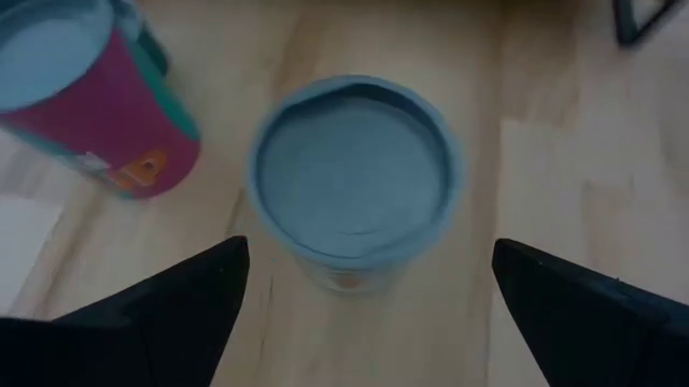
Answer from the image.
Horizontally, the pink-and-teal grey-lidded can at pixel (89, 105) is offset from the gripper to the left.
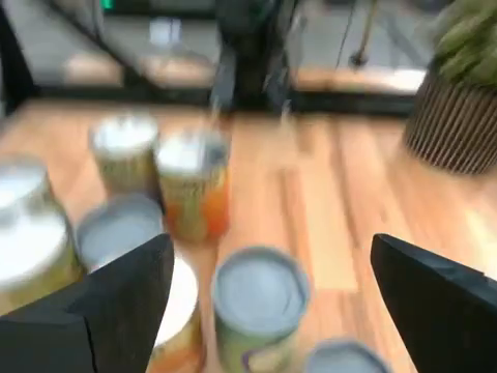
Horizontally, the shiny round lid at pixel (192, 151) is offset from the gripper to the left.
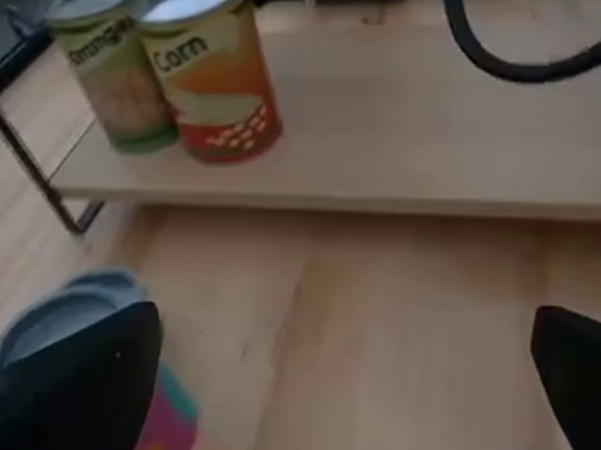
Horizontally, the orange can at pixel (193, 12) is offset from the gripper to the left.
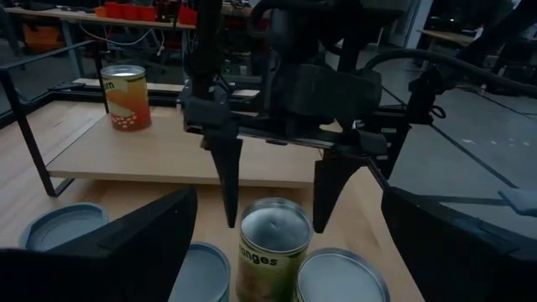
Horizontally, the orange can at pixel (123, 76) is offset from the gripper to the left.
